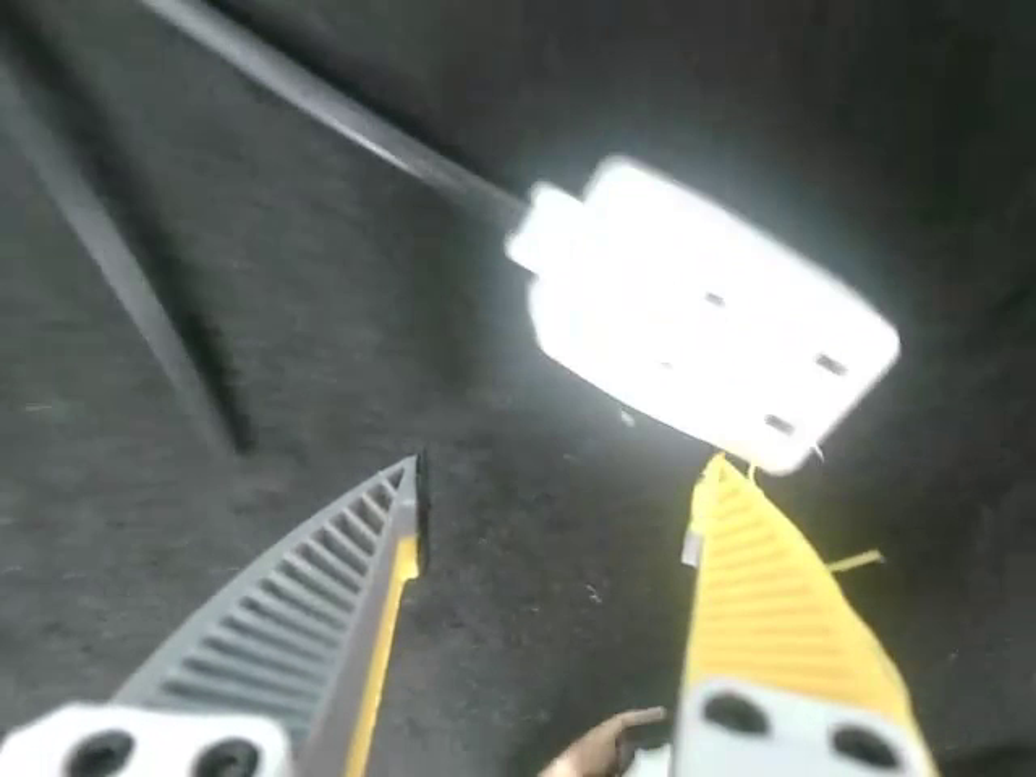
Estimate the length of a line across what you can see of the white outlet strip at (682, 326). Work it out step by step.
True size ≈ 3.5 cm
Edges: (633, 406), (746, 223)
Size in the image = √((746 - 633)² + (406 - 223)²) = 215 px
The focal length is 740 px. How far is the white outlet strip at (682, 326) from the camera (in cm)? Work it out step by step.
Depth = focal length × true size / size in the image = 740 × 3.5 / 215 = 12.0 cm
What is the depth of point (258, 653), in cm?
8.6
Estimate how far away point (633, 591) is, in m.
0.160
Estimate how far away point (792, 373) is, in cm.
12.4
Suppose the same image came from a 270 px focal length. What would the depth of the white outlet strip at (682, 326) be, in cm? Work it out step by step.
Depth = focal length × true size / size in the image = 270 × 3.5 / 215 = 4.4 cm
